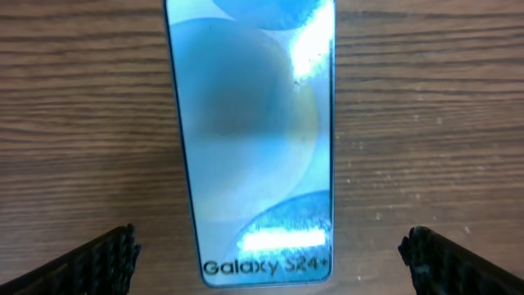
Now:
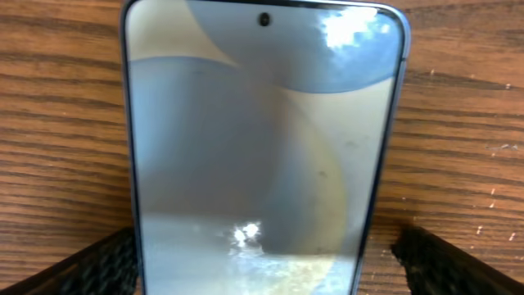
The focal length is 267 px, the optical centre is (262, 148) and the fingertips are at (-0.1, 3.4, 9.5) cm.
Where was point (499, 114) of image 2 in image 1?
[408, 32]
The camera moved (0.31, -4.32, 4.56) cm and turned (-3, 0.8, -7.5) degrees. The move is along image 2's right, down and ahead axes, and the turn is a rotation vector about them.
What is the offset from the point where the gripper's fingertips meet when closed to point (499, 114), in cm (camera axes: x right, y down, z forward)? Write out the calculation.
Same point in image 1: (408, 32)
Lens distortion: small
Corrected for the turn = (408, 32) rotated by (3, -0.8, 7.5) degrees = (421, 36)
Disparity in x = 421 − 499 = -78 px
Pixels from centre = 421 − 262 = 159 px
Depth = (focal length × move right − pixels from centre × move ahead) / disparity = (267 × 0.31 − 159 × 4.56) / (-78) = (82.77 − 725.04) / (-78) = -642.27 / (-78) = 8.2 cm
Right of the camera = (x − centre x) × depth / focal length = (499 − 262) × 8.2 / 267 = 7.3 cm
Down from the camera = (y − centre y) × depth / focal length = (114 − 148) × 8.2 / 267 = -1.0 cm
From the fingertips = (right, down, depth) − fingertips = (7.3, -1.0, 8.2) − (-0.1, 3.4, 9.5) = (7.4, -4.4, -1.3) cm
If I closed now, would that point be between the fingertips? no
